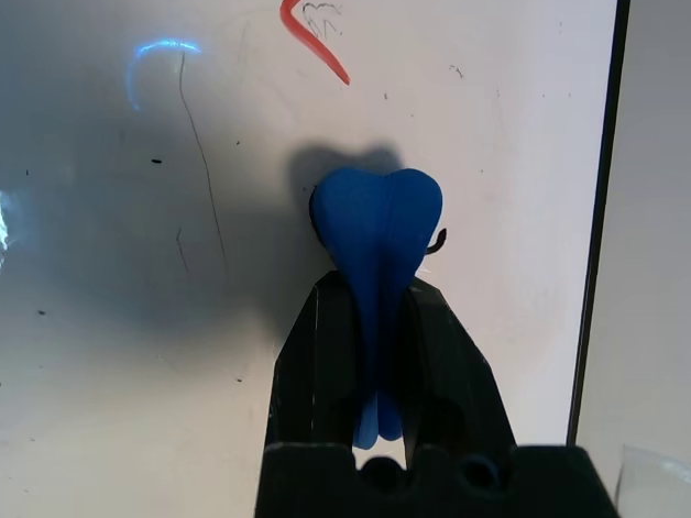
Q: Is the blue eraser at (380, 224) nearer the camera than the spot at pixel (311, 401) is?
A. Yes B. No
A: B.
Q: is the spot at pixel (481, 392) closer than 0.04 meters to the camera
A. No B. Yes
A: A.
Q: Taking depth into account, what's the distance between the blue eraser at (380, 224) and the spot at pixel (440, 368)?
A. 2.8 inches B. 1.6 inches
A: B.
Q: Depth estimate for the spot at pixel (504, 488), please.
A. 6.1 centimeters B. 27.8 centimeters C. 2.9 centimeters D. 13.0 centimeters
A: A.
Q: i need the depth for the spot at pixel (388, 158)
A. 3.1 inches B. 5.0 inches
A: B.
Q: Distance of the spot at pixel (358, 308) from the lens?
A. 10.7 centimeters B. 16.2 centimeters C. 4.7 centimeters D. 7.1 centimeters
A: A.
